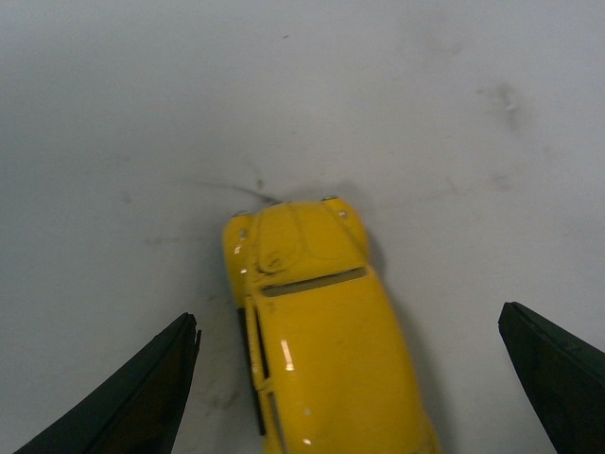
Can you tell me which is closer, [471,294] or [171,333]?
[171,333]

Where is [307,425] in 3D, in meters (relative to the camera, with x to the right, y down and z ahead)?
(0.001, 0.044, 0.086)

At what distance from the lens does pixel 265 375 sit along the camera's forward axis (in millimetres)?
95

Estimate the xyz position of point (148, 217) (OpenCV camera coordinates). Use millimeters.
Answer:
(-55, -5, 133)

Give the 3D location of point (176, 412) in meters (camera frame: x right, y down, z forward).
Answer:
(-0.029, 0.041, 0.085)

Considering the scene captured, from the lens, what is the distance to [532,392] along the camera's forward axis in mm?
86

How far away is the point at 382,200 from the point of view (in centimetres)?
16.0

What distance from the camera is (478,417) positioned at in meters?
0.123

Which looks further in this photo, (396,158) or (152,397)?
(396,158)

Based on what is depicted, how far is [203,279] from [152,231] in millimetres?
26

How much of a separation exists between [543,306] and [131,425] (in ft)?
0.483

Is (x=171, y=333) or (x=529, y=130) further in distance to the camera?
(x=529, y=130)

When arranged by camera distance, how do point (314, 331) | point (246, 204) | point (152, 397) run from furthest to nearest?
point (246, 204), point (314, 331), point (152, 397)

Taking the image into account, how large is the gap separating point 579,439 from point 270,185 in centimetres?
11.6

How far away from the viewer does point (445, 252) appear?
15.2 cm

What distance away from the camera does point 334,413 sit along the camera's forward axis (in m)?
0.087

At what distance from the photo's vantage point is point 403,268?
0.147 meters

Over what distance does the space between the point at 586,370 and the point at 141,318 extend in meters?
0.115

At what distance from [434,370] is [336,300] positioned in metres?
0.055

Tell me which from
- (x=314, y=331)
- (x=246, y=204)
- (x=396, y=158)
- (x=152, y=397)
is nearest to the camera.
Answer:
(x=152, y=397)

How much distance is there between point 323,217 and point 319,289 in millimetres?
25

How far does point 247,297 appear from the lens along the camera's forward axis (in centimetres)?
10.3

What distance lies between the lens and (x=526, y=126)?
0.190 metres
